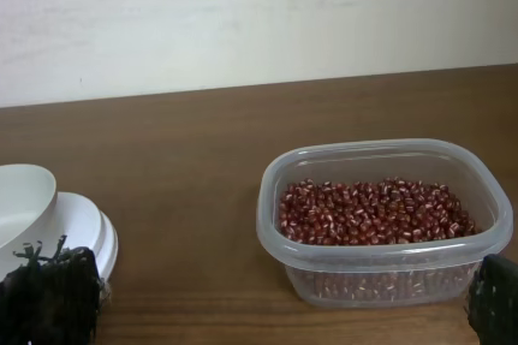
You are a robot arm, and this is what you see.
Please tell me the depth of the bowl at [392, 274] as seen from the camera.
A. 236 mm
B. 503 mm

A

Exceeds 300 mm in width: the bowl at [392, 274]?
A. Yes
B. No

B

